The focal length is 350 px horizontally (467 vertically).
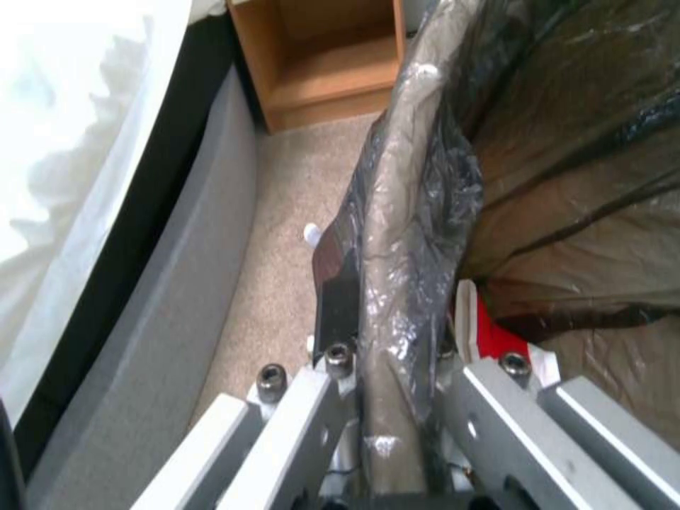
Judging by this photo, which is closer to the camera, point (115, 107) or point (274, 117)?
point (115, 107)

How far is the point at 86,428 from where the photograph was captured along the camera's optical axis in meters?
0.452

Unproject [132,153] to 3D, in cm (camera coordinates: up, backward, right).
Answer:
(10.8, -47.8, -28.9)

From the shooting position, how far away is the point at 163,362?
565 millimetres

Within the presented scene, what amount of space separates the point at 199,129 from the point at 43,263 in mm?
427

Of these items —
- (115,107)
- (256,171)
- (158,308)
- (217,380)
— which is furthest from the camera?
(256,171)

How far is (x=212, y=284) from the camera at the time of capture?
68.6 cm

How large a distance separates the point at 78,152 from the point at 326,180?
0.562 m

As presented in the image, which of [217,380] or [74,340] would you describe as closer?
[74,340]

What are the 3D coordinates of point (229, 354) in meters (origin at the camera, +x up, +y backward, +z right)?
(-0.145, -0.683, -0.219)

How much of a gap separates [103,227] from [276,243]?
401mm

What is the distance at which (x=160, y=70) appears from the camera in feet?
1.665

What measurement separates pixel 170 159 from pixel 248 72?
45.5 cm

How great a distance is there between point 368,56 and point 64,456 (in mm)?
987

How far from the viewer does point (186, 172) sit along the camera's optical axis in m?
0.703

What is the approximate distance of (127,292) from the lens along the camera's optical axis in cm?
54.8

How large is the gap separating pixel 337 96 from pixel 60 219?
737mm

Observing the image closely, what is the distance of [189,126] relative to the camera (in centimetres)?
71.5

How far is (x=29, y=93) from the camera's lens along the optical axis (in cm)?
36.6

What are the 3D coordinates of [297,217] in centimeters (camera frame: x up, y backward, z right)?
(7.2, -84.4, -10.2)

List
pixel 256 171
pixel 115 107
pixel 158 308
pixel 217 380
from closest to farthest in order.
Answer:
pixel 115 107, pixel 158 308, pixel 217 380, pixel 256 171

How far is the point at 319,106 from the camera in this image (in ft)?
3.303

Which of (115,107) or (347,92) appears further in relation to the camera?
(347,92)
